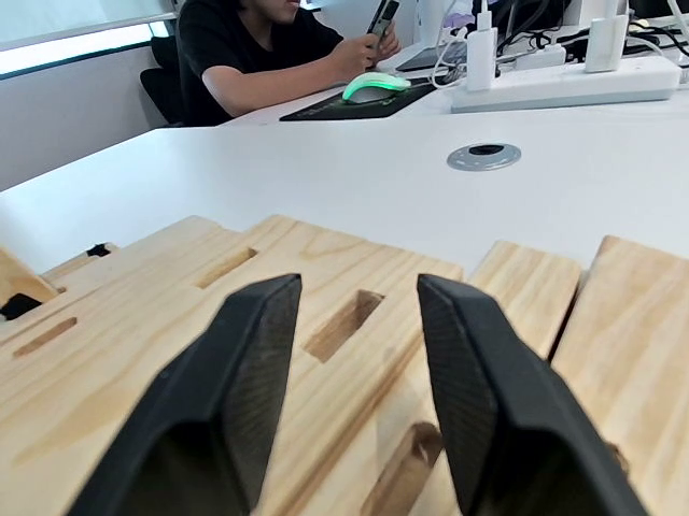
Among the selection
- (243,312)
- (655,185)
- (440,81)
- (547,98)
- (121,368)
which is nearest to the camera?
(243,312)

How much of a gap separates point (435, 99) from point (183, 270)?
1.586ft

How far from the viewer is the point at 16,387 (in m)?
0.134

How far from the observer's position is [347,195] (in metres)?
0.277

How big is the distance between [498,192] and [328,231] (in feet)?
0.416

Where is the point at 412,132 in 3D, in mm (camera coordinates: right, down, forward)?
(72, -164, 382)

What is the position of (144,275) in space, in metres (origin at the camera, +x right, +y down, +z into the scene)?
(-0.120, 0.002, 0.190)

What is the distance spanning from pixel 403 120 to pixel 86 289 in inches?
15.41

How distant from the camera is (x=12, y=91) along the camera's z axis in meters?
1.124

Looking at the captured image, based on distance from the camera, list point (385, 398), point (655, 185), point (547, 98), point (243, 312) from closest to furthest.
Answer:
point (243, 312) → point (385, 398) → point (655, 185) → point (547, 98)

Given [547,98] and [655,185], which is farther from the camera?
[547,98]

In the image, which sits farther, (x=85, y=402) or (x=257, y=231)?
(x=257, y=231)

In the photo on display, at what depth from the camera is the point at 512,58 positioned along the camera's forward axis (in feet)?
1.804

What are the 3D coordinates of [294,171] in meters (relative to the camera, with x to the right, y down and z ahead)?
(-0.061, -0.110, 0.354)

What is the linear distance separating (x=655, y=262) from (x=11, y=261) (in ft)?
1.011

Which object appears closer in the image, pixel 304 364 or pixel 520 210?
pixel 304 364

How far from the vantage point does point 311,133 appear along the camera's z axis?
47.9 cm

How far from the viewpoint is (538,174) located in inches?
9.36

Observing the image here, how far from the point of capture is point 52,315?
0.174 metres

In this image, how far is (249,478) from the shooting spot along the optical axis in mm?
64

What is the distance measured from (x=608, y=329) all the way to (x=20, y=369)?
233 millimetres

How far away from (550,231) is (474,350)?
153 mm

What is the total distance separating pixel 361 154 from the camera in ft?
1.172
